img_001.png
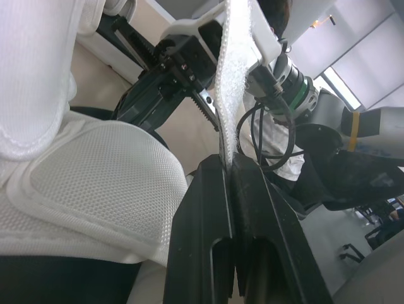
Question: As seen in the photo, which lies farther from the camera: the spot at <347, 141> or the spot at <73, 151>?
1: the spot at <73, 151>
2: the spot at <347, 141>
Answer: 2

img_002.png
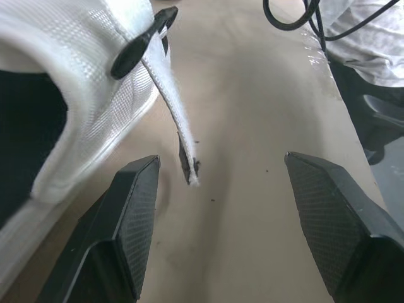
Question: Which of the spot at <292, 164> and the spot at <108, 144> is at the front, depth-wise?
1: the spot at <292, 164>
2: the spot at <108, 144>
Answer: 1

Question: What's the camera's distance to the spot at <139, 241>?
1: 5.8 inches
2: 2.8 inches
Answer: 2

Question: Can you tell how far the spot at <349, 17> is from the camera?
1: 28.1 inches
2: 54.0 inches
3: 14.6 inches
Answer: 1

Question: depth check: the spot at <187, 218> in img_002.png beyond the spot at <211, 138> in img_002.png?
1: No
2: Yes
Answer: 1

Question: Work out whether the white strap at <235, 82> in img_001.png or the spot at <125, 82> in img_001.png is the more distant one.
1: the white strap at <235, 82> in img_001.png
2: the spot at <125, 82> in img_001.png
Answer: 2

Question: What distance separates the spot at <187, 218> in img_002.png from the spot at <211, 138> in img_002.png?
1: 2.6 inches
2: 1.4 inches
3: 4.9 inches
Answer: 1

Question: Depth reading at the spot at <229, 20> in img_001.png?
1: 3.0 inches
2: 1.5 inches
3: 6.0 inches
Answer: 1

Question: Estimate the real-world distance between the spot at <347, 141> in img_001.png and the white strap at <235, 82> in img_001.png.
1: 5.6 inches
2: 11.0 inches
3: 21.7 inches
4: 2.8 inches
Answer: 2

